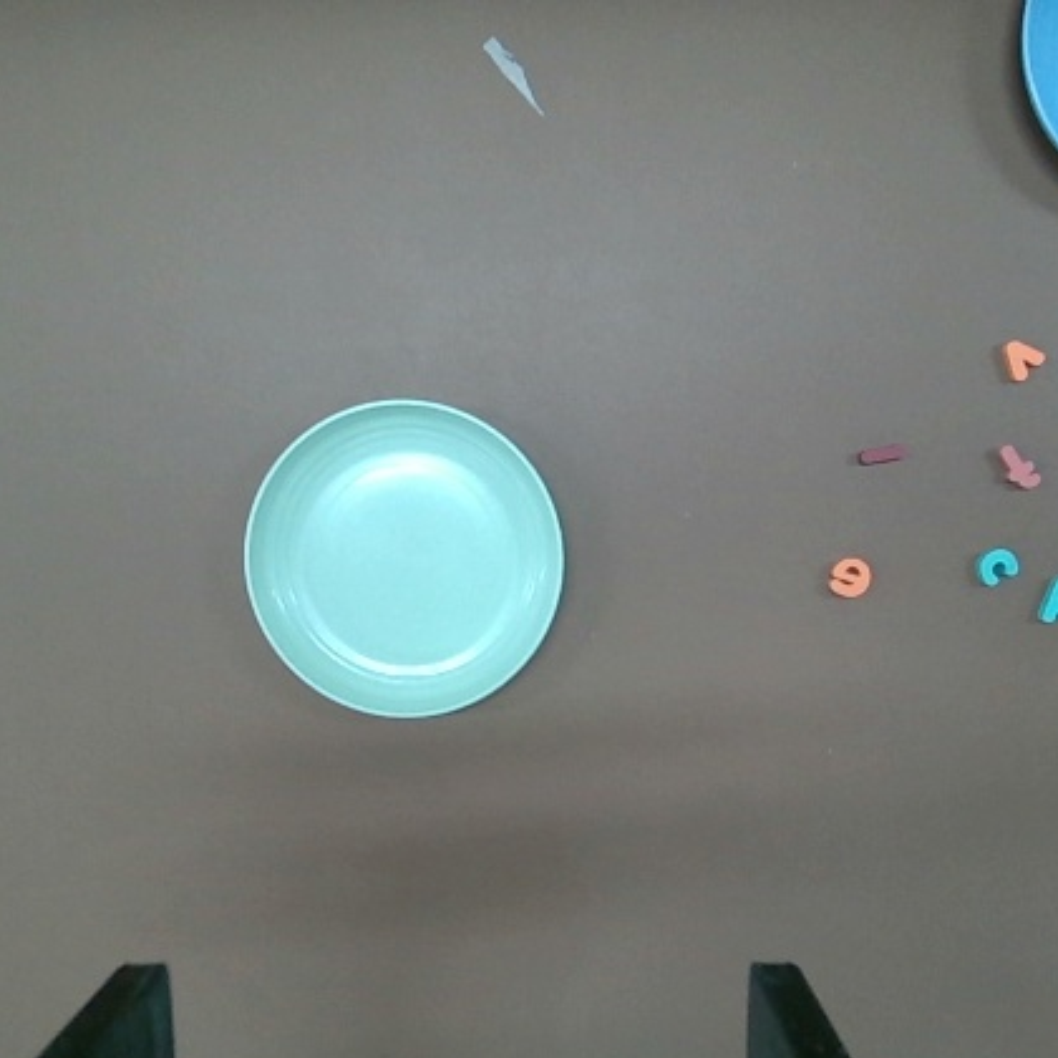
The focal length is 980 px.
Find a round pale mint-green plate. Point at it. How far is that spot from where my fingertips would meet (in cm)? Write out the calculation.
Where the fingertips would meet: pixel (462, 985), depth ≈ 16.4 cm
Round pale mint-green plate: pixel (401, 547), depth ≈ 62.2 cm
Ahead = object depth − fingertip depth = 62.2 − 16.4 = 45.8 cm
Right of the fingertips ≈ -6.7 cm
Down from the fingertips ≈ -10.5 cm
Distance = √(ahead² + right² + down²) = √(45.8² + (-6.7)² + (-10.5)²) = 47.5 cm
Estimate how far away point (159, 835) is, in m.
0.65
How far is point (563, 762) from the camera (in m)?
0.65
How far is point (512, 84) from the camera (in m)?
0.59
